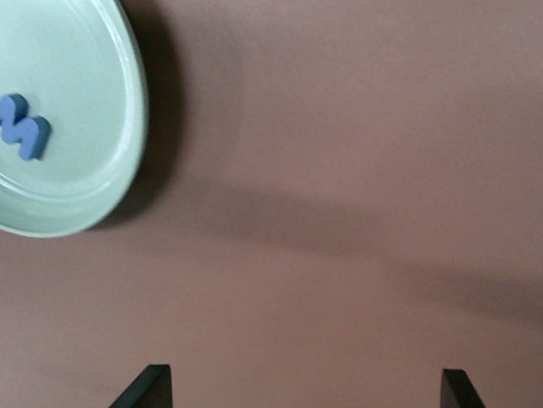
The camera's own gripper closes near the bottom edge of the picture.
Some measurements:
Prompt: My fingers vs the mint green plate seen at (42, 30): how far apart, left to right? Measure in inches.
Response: 6.5 in to the left.

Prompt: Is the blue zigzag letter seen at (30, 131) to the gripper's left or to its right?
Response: Left, as far as I can tell.

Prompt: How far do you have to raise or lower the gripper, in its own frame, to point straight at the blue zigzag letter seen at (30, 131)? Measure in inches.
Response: It's 4.2 in up.

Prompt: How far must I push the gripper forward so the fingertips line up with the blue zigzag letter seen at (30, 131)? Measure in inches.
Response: 5.3 in from the fingertips.

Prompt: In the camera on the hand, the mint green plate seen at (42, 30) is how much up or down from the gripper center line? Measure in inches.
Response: 6.5 in up in the tool frame.

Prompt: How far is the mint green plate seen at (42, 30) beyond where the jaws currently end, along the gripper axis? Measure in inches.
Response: That'd be 4.8 in.

